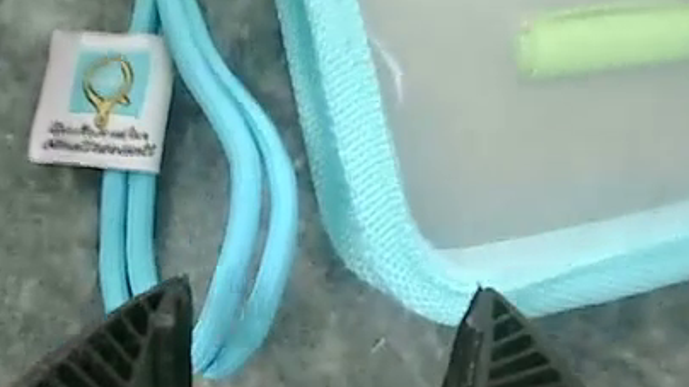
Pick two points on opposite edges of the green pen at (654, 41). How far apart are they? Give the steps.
Physical size: about 1.5 cm
Opposite edges: (649, 2), (657, 63)
Apparent size = sqrt((657 - 649)^2 + (63 - 2)^2) = 62 px
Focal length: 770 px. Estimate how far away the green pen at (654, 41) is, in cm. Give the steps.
Depth = focal length * physical size / apparent size = 770 * 1.5 / 62 = 18.6 cm
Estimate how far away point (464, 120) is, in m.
0.177
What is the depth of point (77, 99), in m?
0.172
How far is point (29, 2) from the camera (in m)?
0.178
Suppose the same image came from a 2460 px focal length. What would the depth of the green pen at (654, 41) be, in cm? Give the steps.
Depth = focal length * physical size / apparent size = 2460 * 1.5 / 62 = 59.5 cm
